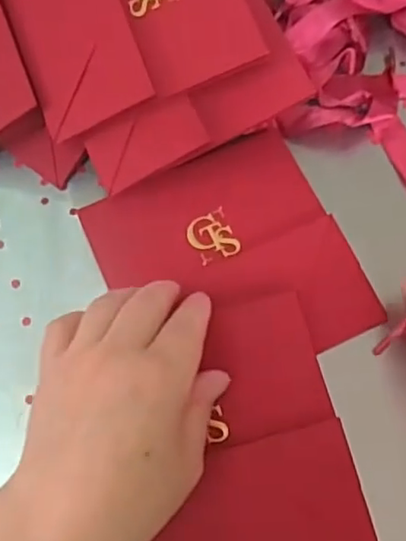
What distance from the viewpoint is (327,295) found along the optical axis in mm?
344

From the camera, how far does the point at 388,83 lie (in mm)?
404

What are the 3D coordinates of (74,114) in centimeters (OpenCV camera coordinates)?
(-7.8, -9.5, 35.7)

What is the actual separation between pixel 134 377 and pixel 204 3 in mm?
237

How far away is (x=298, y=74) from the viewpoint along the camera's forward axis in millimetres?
355

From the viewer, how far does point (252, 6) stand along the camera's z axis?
0.359 meters

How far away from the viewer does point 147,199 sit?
37.2 cm

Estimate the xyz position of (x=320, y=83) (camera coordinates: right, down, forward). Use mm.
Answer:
(77, -123, 390)

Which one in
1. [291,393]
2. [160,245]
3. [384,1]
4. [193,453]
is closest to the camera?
[193,453]

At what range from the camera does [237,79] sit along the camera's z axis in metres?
0.357

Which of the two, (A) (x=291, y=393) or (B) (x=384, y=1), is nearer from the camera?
(A) (x=291, y=393)

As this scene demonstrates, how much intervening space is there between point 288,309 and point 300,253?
37 mm

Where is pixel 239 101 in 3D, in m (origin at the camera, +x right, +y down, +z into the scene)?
(0.022, -0.103, 0.360)

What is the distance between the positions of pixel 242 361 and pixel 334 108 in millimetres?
178

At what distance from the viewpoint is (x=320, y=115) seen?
39.2 centimetres

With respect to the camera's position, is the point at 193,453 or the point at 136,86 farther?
the point at 136,86

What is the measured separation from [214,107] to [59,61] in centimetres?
10.0

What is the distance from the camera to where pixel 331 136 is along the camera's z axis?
0.396 metres

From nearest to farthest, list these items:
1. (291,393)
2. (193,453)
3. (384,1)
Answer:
1. (193,453)
2. (291,393)
3. (384,1)

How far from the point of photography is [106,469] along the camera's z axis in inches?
9.52

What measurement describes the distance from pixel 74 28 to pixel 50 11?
0.066ft

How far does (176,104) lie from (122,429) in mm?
201

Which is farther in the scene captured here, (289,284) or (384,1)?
(384,1)
